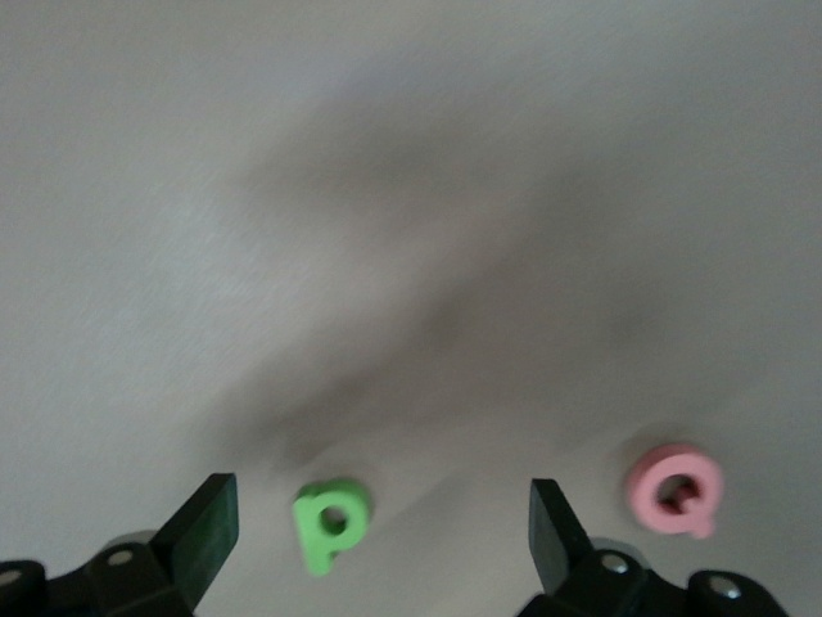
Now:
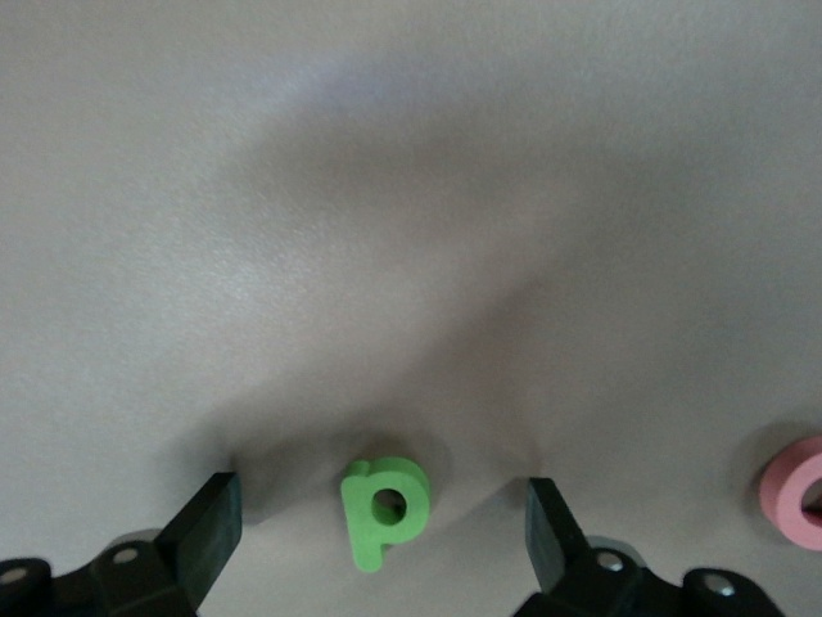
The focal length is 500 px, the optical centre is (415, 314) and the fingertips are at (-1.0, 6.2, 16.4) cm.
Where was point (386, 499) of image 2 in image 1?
[331, 513]
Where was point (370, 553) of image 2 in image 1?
[319, 560]
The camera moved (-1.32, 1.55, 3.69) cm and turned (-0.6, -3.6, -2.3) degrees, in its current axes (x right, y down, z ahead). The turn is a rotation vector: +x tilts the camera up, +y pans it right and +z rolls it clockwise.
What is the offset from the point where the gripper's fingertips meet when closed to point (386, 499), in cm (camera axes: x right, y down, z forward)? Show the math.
Same point in image 1: (331, 513)
Lens distortion: small
Without the rotation = (331, 513) rotated by (0.6, 3.6, 2.3) degrees = (356, 502)
Disparity in x = 356 − 386 = -30 px
Pixels from centre = 356 − 415 = -59 px
Depth = (focal length × move right − pixels from centre × move ahead) ÷ disparity = (500 × (-1.32) − (-59) × 3.69) ÷ (-30) = (-660 − (-217.71)) ÷ (-30) = -442.29 ÷ (-30) = 14.7 cm
Right of the camera = (x − centre x) × depth ÷ focal length = (386 − 415) × 14.7 ÷ 500 = -0.9 cm
Down from the camera = (y − centre y) × depth ÷ focal length = (499 − 314) × 14.7 ÷ 500 = 5.4 cm
Offset = (right, down, depth) − fingertips = (-0.9, 5.4, 14.7) − (-1.0, 6.2, 16.4) = (0.1, -0.8, -1.7) cm
Between the fingers? yes
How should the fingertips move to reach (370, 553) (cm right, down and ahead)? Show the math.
Same point in image 1: (319, 560)
Lens distortion: small
Without the rotation = (319, 560) rotated by (0.6, 3.6, 2.3) degrees = (342, 548)
Disparity in x = 342 − 370 = -28 px
Pixels from centre = 342 − 415 = -73 px
Depth = (focal length × move right − pixels from centre × move ahead) ÷ disparity = (500 × (-1.32) − (-73) × 3.69) ÷ (-28) = (-660 − (-269.37)) ÷ (-28) = -390.63 ÷ (-28) = 14.0 cm
Right of the camera = (x − centre x) × depth ÷ focal length = (370 − 415) × 14.0 ÷ 500 = -1.3 cm
Down from the camera = (y − centre y) × depth ÷ focal length = (553 − 314) × 14.0 ÷ 500 = 6.7 cm
Offset = (right, down, depth) − fingertips = (-1.3, 6.7, 14.0) − (-1.0, 6.2, 16.4) = (-0.3, 0.5, -2.4) cm
Between the fingers? yes
